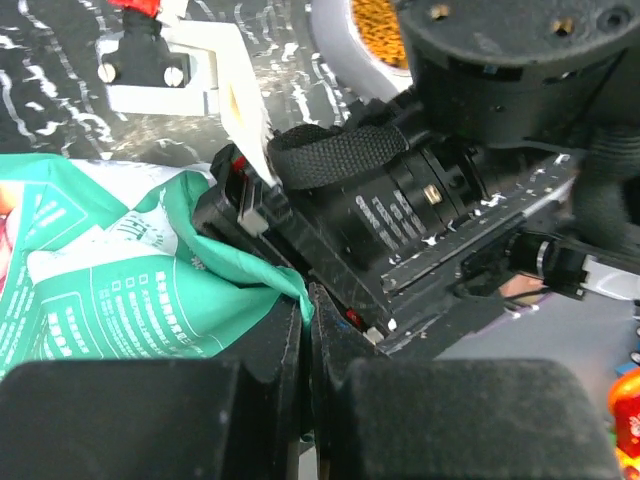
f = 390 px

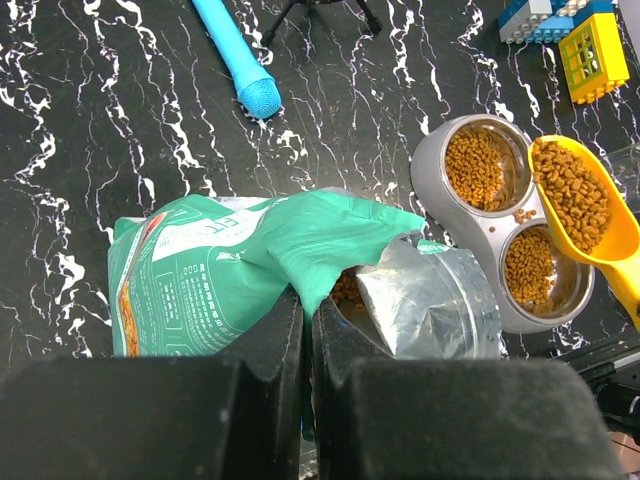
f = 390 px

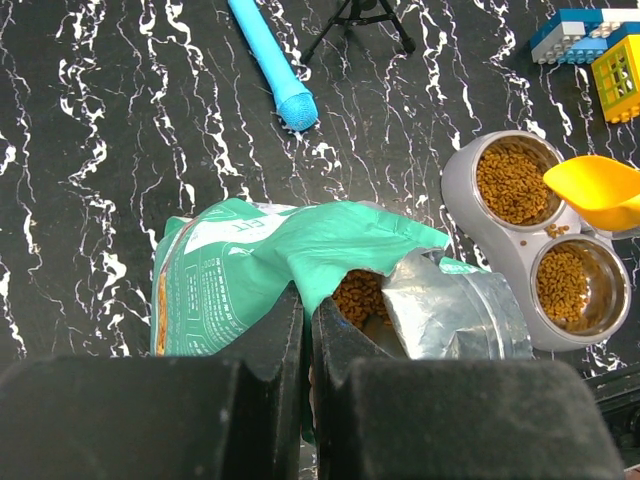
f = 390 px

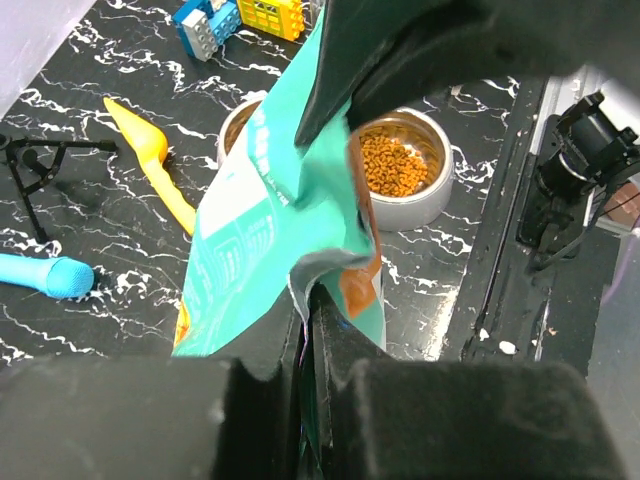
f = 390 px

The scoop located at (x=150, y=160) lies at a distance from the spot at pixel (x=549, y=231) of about 506 millimetres.
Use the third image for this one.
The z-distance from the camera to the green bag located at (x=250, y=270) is 163 millimetres.
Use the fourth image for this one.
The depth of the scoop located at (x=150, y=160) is 500 millimetres.
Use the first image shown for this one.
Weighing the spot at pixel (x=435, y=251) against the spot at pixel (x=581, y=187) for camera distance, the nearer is the spot at pixel (x=581, y=187).
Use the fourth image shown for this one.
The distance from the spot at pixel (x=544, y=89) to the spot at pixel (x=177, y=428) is 673 millimetres.
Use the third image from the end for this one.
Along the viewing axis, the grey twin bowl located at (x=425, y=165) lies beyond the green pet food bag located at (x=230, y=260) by 331 millimetres.
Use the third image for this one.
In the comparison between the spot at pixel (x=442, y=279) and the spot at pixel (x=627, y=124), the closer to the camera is the spot at pixel (x=442, y=279).
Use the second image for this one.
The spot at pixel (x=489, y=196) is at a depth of 526 millimetres.
